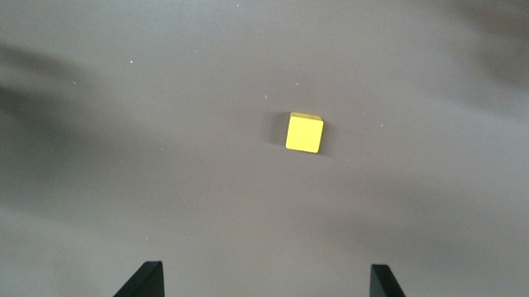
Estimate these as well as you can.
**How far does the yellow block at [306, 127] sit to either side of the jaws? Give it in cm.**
right by 3.3

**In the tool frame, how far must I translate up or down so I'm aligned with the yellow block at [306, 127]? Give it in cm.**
up by 4.3

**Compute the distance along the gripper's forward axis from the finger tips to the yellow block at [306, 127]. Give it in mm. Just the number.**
371

